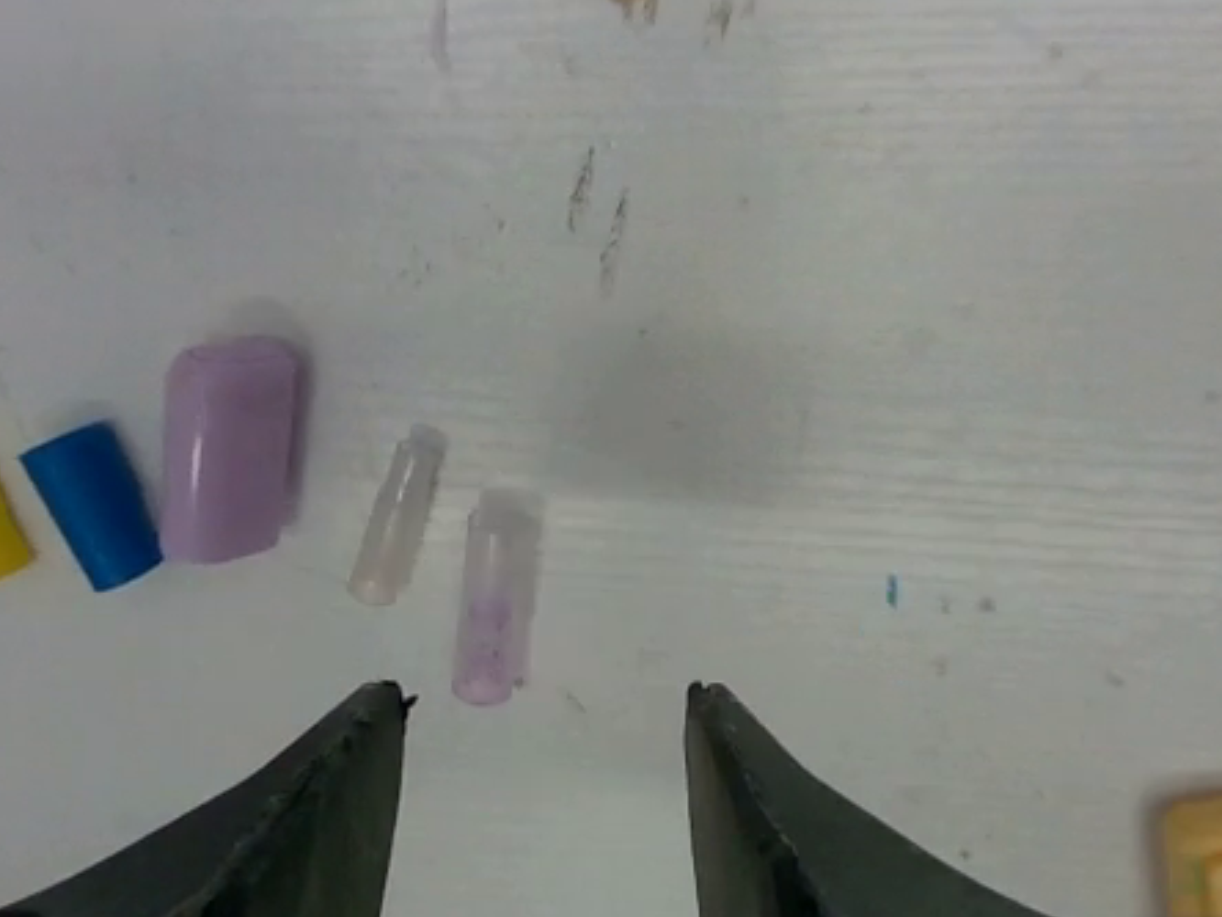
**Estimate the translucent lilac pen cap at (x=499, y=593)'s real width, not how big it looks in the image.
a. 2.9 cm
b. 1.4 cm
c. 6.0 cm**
b

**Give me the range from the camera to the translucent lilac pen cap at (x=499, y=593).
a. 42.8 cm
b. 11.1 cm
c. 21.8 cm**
c

